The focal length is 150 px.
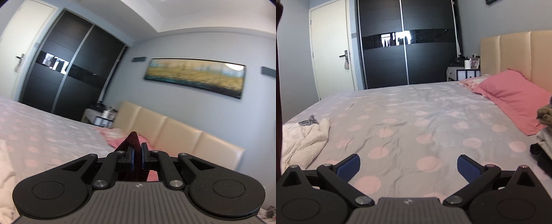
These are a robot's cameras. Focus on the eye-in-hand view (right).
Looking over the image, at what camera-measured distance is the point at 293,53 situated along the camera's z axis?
1816 mm

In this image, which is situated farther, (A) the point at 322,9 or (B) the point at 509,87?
(A) the point at 322,9

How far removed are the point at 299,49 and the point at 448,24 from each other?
2.648 meters

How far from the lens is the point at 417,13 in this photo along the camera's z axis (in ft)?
7.526

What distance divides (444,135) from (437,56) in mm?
2260

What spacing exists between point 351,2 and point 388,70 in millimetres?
1504

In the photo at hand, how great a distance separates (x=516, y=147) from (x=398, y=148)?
423 mm

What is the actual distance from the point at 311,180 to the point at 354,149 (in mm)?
490

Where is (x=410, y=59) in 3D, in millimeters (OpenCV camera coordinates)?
(-52, -898, 2562)

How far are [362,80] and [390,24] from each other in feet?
3.660

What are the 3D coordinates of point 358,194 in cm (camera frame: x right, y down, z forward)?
(-2.5, 3.7, 5.9)

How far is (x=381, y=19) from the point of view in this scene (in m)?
2.306

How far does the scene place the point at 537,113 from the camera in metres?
0.339

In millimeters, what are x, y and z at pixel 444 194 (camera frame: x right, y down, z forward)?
(74, 193, 322)

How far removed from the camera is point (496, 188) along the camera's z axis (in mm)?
78

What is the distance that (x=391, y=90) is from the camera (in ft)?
5.057

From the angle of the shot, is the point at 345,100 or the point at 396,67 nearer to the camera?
the point at 345,100

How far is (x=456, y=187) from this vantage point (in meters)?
0.336

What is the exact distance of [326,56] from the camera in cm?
239.0

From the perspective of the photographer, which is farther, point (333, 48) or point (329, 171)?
point (333, 48)

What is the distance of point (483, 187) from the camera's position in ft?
0.212

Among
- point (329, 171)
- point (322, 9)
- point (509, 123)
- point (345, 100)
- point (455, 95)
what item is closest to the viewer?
point (329, 171)

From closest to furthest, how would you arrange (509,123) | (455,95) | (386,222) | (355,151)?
(386,222), (355,151), (509,123), (455,95)
